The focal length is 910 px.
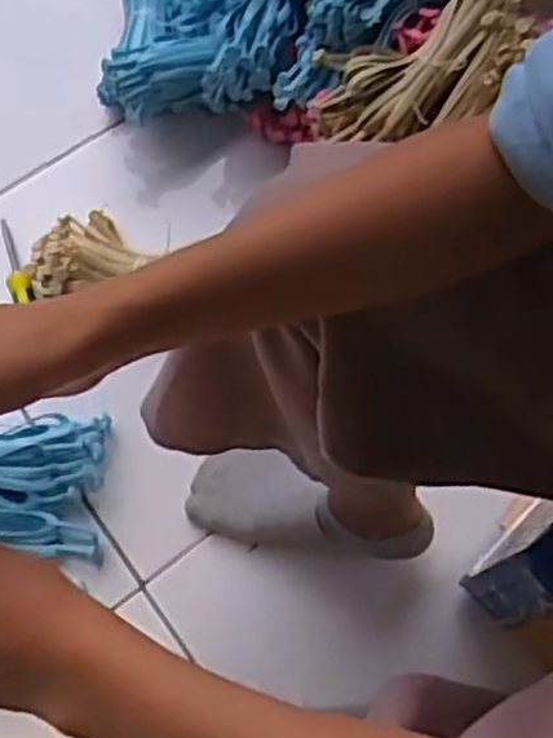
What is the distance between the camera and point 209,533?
790 millimetres

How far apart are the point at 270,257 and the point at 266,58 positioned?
489 millimetres

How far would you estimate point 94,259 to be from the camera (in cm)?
81.5

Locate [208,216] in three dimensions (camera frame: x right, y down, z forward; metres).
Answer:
(-0.076, -0.171, 1.007)

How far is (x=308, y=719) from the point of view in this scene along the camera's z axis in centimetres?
34.3

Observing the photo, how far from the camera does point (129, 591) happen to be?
78.0cm

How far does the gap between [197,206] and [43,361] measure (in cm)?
67.5

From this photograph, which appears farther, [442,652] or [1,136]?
[1,136]

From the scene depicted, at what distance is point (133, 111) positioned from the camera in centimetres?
83.9

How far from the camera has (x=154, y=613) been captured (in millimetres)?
776

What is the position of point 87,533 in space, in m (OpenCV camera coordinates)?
(-0.159, 0.137, 0.777)

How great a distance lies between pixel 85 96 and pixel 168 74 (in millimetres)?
671

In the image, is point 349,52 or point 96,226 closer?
point 349,52

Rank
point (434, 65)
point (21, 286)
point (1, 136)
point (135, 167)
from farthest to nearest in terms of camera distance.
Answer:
point (1, 136)
point (135, 167)
point (21, 286)
point (434, 65)

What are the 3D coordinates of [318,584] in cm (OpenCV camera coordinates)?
(3.6, 18.3, 78.7)

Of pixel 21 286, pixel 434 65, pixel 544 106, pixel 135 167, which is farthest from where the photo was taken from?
pixel 135 167

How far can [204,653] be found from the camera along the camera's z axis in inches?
30.10

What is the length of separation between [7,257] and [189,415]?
0.396 m

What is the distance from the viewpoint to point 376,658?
2.500ft

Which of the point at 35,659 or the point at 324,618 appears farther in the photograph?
the point at 324,618

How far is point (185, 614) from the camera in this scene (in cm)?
77.3

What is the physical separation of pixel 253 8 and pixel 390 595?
527 mm

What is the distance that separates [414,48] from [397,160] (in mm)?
444
